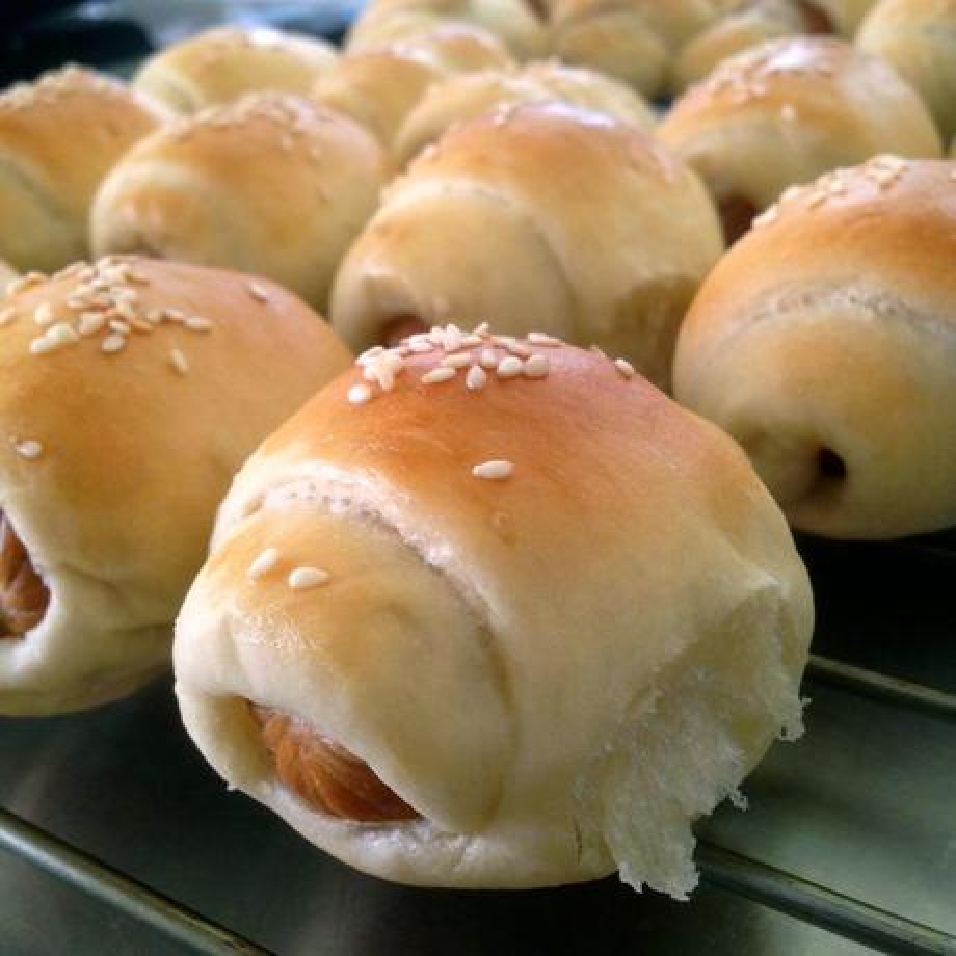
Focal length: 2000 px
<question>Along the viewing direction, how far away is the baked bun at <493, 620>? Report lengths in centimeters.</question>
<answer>roughly 24.1 cm</answer>
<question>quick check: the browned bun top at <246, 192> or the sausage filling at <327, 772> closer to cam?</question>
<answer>the sausage filling</answer>
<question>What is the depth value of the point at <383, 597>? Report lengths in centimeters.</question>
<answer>roughly 24.0 cm</answer>
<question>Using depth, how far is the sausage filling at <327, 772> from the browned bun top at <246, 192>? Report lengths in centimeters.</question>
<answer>roughly 17.2 cm</answer>
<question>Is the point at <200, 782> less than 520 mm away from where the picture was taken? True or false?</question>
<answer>true</answer>
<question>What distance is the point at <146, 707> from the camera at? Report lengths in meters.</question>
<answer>roughly 0.315 m</answer>
